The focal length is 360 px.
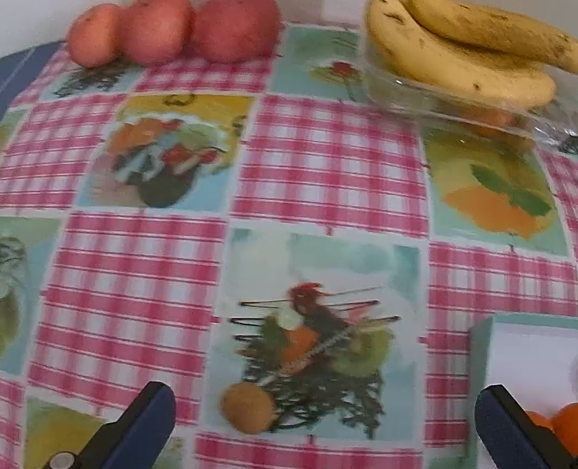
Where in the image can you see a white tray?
(499, 335)

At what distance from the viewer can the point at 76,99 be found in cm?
28.6

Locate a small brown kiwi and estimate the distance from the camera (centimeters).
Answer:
[247, 407], 15.3 centimeters

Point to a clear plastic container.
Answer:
(433,100)

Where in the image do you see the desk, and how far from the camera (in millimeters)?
(328, 172), 234 millimeters

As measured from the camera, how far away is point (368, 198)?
0.22m

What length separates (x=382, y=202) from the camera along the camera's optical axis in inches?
8.74

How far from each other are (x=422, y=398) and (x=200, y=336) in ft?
0.42

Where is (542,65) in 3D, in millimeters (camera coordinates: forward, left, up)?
(223, -205, 152)

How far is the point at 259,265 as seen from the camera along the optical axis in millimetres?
207

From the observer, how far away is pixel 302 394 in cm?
17.5

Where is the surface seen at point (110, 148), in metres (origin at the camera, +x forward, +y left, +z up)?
(0.251, 0.138, 0.070)

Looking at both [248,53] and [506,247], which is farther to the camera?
[248,53]

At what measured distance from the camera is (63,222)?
22.3 centimetres

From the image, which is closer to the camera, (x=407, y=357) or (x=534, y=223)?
(x=407, y=357)

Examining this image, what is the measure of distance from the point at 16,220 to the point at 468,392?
34.0 cm

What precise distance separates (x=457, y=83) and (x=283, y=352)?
0.20 m

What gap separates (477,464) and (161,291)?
19.5 cm

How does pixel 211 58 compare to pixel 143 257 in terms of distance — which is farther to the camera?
pixel 211 58

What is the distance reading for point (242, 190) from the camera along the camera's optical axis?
229 mm

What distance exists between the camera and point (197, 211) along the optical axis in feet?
0.73
